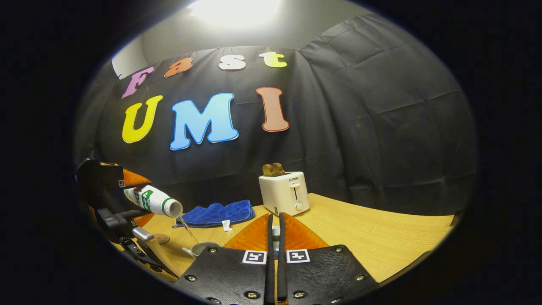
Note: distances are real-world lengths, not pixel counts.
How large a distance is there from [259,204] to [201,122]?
20.18 inches

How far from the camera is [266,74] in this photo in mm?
721

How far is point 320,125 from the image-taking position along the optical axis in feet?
2.04

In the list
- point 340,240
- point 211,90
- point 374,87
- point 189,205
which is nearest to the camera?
point 340,240

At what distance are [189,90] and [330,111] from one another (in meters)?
0.76

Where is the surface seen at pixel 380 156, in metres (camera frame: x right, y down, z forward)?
(0.375, 0.005, 0.357)

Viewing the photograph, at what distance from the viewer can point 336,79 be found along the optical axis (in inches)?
19.81

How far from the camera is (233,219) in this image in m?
0.39

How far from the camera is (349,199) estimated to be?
47.9cm

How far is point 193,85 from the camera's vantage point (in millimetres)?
580

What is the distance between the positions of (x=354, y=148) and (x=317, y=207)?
0.953 feet

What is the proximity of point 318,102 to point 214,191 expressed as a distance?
27.77 inches

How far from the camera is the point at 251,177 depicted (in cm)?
59.7

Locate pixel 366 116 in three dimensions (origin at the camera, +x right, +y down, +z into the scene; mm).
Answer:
(354, -168, 399)

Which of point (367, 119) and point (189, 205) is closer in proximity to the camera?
point (367, 119)

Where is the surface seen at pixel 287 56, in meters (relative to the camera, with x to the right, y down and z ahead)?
(0.125, -0.902, 0.800)

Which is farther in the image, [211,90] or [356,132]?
[211,90]

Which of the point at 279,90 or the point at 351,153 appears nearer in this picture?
the point at 351,153

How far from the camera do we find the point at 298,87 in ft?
2.37

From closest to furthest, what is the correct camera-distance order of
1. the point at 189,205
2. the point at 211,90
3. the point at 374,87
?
the point at 374,87
the point at 189,205
the point at 211,90

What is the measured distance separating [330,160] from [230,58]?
39.55 inches

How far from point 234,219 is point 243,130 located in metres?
0.43

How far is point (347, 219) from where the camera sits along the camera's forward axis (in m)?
0.27
